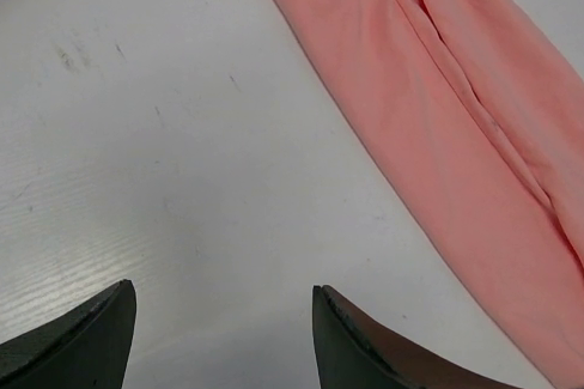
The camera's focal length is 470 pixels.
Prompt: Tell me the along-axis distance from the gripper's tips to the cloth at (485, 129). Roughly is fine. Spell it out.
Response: Two hundred thirty-four millimetres.

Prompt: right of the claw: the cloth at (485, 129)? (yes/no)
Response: Yes.

